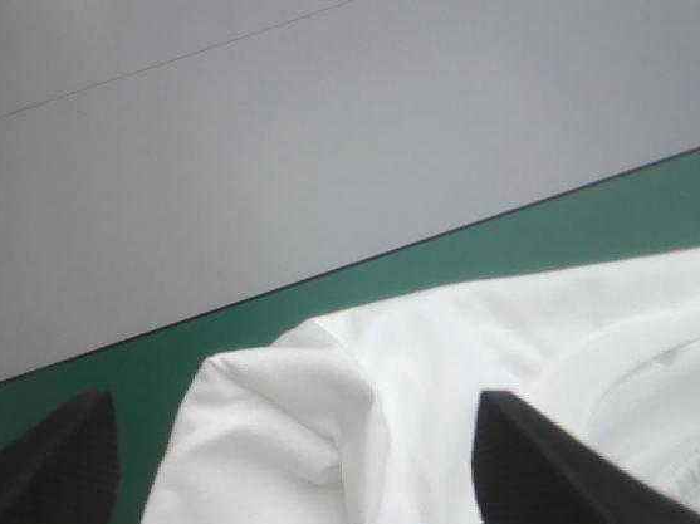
Centering the claw on the T-shirt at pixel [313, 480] means moving it 0.01 meters to the right and 0.09 meters down.
The remaining forward travel before the fingers are even with the T-shirt is 0.09 meters.
